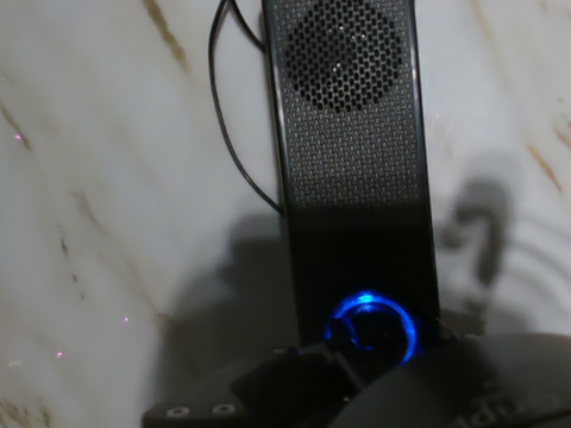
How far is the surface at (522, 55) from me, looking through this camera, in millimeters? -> 259 mm
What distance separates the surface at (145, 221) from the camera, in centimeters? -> 28.1 cm
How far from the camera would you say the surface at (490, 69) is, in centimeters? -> 26.1 cm
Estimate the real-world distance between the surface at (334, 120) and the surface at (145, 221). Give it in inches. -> 4.9 in
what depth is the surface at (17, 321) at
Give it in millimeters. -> 292 mm
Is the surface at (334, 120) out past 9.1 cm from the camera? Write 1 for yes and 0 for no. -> 1
